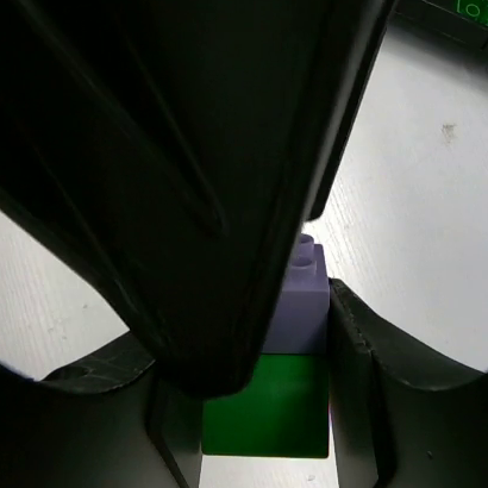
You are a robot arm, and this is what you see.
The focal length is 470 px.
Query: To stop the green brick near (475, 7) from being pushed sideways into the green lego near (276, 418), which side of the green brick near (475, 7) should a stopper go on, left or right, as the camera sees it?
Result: left
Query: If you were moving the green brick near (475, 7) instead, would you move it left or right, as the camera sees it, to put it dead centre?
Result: left
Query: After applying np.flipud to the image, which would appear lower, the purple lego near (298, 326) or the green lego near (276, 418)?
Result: the purple lego
